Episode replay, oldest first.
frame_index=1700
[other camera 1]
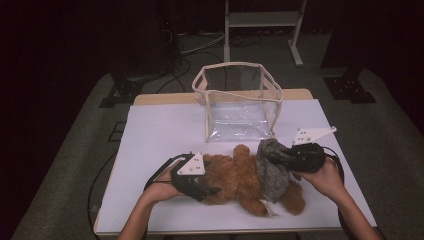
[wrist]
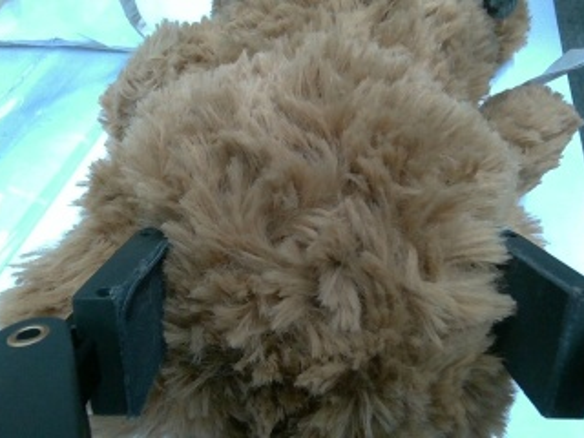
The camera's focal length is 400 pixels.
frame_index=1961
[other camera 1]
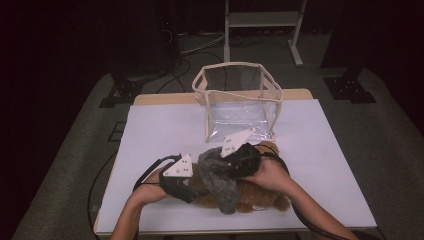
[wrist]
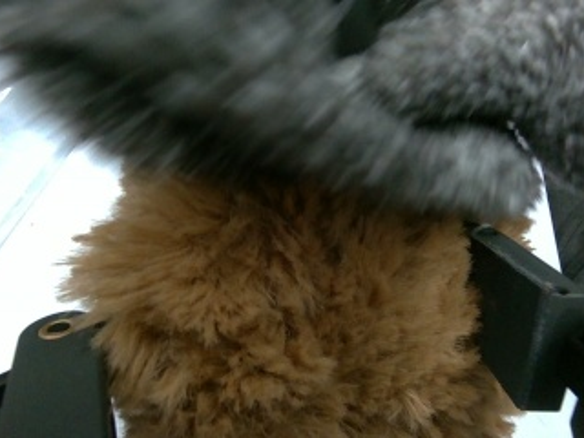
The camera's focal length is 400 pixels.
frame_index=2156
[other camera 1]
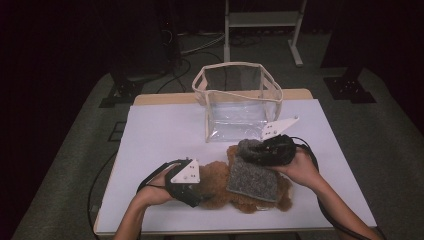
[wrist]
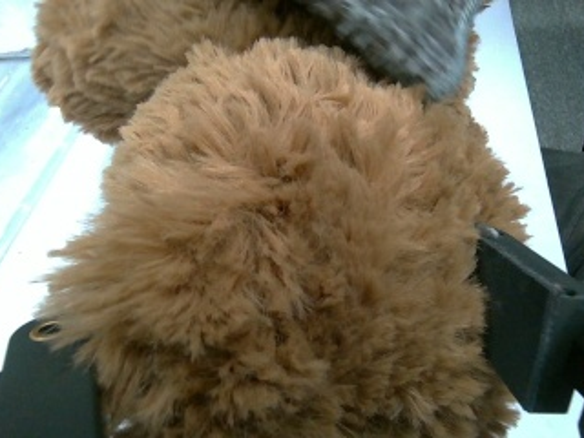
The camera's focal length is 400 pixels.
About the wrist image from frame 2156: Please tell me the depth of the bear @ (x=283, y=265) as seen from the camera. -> Looks like 6.3 cm.
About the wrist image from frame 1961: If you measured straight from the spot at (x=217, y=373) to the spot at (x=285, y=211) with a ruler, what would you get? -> About 2.9 cm, straight-line.
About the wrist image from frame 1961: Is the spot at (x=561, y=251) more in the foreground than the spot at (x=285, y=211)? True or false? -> false
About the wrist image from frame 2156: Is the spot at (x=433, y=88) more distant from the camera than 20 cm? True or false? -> false
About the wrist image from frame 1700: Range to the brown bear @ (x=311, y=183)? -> I'd say 8.0 cm.
